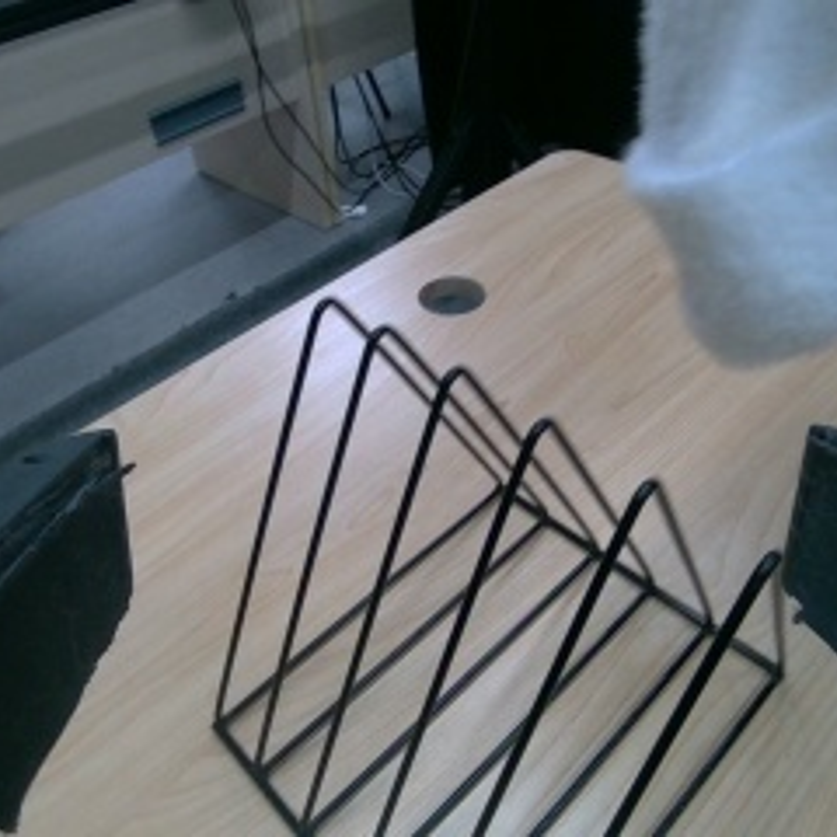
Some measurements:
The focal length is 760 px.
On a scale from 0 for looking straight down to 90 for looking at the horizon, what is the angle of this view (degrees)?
47°
